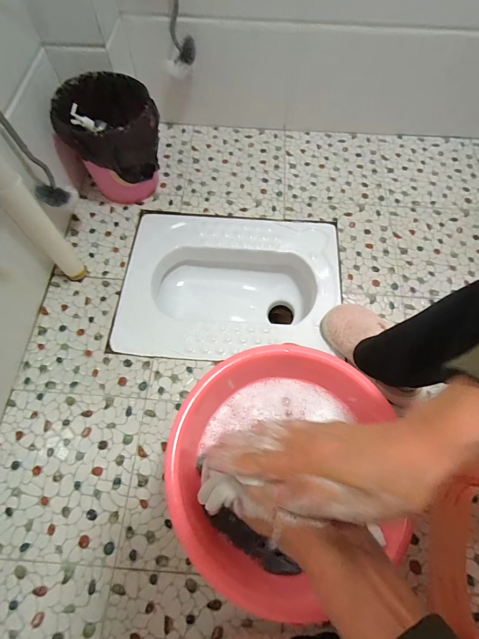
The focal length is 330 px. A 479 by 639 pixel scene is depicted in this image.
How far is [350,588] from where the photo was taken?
8.47 inches

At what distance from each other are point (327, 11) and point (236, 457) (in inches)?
45.96

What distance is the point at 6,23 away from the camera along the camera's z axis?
2.307ft

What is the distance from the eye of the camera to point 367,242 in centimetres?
91.1

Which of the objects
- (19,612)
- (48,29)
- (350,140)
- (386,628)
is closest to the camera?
(386,628)

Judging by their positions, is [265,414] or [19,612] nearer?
[265,414]

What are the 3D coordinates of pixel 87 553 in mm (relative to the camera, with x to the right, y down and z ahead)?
(-277, 426, 607)

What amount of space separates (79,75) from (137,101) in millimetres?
146

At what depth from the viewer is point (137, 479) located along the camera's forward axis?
66.3 centimetres

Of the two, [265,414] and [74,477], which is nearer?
[265,414]

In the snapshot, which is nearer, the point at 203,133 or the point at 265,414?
the point at 265,414

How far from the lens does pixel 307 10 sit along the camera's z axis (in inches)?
35.54

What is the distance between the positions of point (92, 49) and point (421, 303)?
39.03 inches

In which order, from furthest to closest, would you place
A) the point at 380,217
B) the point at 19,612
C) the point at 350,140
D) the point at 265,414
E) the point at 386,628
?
the point at 350,140 → the point at 380,217 → the point at 19,612 → the point at 265,414 → the point at 386,628

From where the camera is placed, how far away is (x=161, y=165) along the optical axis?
1.013 m

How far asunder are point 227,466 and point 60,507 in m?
0.555

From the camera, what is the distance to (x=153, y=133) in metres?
0.803

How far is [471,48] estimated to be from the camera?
862 mm

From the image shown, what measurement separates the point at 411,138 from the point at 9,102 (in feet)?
3.764

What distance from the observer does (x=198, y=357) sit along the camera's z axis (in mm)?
780

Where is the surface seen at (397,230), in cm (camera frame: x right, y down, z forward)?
(44.0, -24.7, 92.8)

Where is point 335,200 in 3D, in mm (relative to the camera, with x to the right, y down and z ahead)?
(281, -348, 972)

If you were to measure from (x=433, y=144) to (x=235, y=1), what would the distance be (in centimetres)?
71.2
